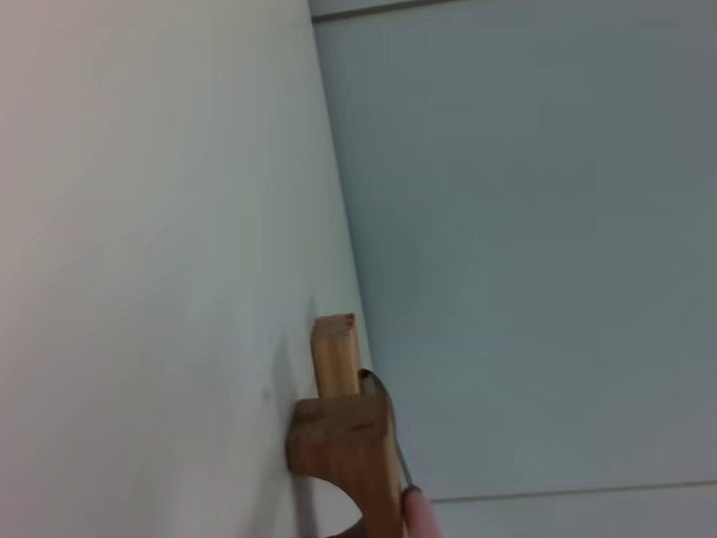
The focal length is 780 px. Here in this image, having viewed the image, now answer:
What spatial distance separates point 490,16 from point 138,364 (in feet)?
1.266

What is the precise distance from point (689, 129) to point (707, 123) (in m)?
0.011

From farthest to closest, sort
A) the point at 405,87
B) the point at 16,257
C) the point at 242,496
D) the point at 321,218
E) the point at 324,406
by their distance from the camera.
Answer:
the point at 405,87 > the point at 321,218 > the point at 324,406 > the point at 242,496 > the point at 16,257

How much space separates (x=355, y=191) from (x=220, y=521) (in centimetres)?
36.5

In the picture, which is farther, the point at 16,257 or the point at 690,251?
the point at 690,251

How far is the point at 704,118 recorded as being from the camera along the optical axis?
48.7 cm

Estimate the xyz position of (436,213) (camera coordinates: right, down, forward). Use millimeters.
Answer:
(51, -37, 517)

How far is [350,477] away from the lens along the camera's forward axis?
0.222 m

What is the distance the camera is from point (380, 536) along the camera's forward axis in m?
0.224

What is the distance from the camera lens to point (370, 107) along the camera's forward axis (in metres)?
0.486

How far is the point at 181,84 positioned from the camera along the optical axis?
0.588 feet

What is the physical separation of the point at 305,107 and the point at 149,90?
0.231 meters

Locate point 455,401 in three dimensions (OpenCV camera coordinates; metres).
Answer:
(0.073, 0.100, 0.593)

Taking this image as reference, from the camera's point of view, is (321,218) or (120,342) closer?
(120,342)

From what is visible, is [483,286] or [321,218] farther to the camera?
[483,286]

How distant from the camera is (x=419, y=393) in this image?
59.0 cm

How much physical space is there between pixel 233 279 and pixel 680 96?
377mm

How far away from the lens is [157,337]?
14.1cm

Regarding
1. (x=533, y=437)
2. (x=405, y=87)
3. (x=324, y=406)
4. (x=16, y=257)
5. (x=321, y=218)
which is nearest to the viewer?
(x=16, y=257)

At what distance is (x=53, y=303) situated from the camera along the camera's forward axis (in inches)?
4.18

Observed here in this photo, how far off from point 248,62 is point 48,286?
0.554 feet

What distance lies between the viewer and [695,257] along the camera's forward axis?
1.737 feet

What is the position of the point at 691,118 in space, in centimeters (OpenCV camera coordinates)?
(20.4, -9.2, 48.7)
